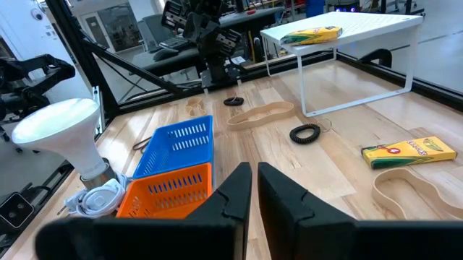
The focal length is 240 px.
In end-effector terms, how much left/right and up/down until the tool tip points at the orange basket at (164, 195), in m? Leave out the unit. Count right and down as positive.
(-0.105, 0.142)
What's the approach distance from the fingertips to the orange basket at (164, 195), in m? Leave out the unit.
0.179
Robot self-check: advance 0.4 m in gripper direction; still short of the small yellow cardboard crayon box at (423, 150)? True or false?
False
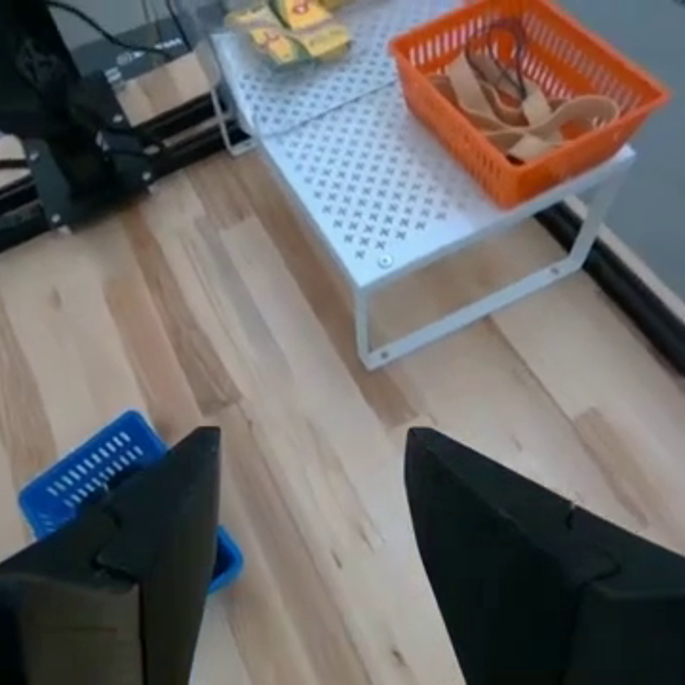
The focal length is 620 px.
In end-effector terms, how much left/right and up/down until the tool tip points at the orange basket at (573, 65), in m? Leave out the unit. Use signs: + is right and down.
(0.211, -0.090)
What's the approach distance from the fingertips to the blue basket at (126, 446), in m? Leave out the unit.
0.345
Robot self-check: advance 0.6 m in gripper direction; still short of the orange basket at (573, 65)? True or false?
False
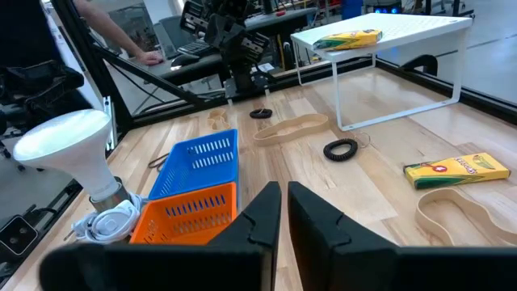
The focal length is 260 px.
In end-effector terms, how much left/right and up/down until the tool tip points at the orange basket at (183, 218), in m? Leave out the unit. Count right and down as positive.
(-0.105, 0.142)
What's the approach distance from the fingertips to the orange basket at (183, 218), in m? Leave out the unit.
0.179
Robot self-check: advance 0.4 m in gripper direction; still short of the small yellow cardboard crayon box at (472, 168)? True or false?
False
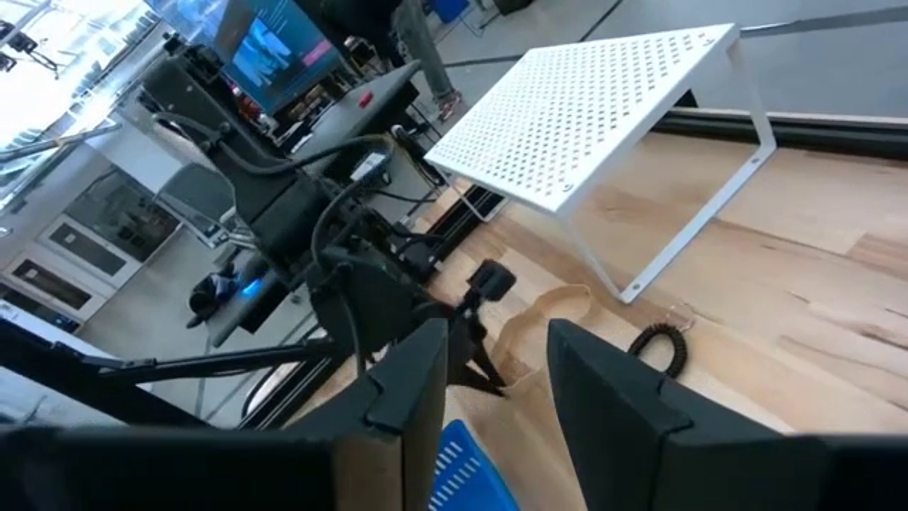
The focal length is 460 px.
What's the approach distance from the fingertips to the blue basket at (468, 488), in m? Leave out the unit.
0.215
